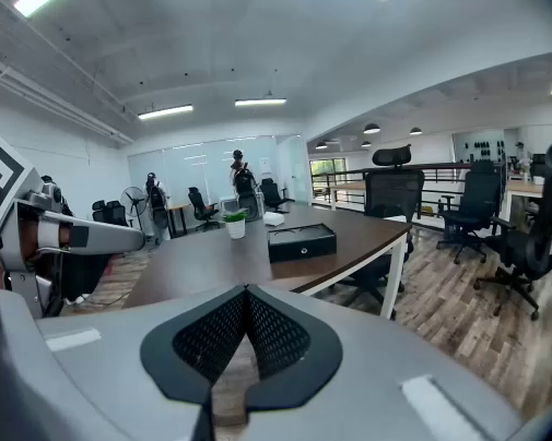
**Report the depth value at the surface at 260,240. I need it in m. Round it. Number only.**
0.8

**Report the depth value at the surface at 210,192. I need it in m. Round it. Number only.**
4.2

**Report the depth value at the surface at 262,116. I need it in m. Round it. Number only.**
4.1

**Report the depth value at the surface at 263,222. I need it in m. Round it. Number only.**
1.2

**Report the depth value at the surface at 100,262. I need it in m. Round it. Number only.**
1.5

**Report the depth value at the surface at 156,207. I need it in m. Round it. Number only.**
3.1

**So how far away from us is the surface at 296,231 in this picture (m)? Round it. Number only.**
0.7

**Can you estimate how far the surface at 260,240 is from the surface at 210,192 (m)? Round it. Number only.**
3.9

